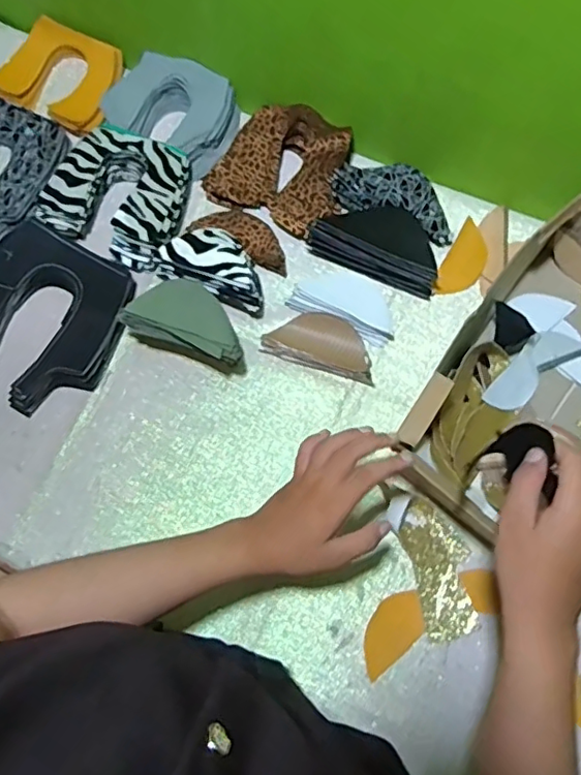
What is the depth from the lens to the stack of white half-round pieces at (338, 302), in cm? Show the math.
Opposite edges: (291, 293), (394, 337)
True span across the line of sight ≈ 12.5 cm
Apparent span = √((394 − 291)² + (337 − 293)²) = 112 px
Focal length ≈ 600 px
Distance from the camera = focal length × true span / apparent span = 600 × 12.5 / 112 = 67.0 cm
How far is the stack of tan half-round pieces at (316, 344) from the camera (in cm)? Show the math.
Opposite edges: (260, 340), (371, 374)
True span across the line of sight ≈ 12.7 cm
Apparent span = √((371 − 260)² + (374 − 340)²) = 116 px
Distance from the camera = focal length × true span / apparent span = 600 × 12.7 / 116 = 65.7 cm
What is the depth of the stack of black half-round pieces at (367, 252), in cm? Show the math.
Opposite edges: (312, 226), (437, 277)
True span across the line of sight ≈ 15.2 cm
Apparent span = √((437 − 312)² + (277 − 226)²) = 135 px
Distance from the camera = focal length × true span / apparent span = 600 × 15.2 / 135 = 67.6 cm
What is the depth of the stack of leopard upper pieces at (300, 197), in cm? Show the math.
Opposite edges: (221, 157), (339, 208)
True span across the line of sight ≈ 15.1 cm
Apparent span = √((339 − 221)² + (208 − 157)²) = 129 px
Distance from the camera = focal length × true span / apparent span = 600 × 15.1 / 129 = 70.2 cm
